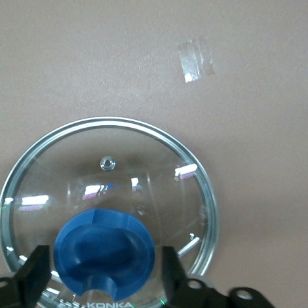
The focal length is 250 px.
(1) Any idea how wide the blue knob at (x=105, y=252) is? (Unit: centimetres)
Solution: about 6.6 cm
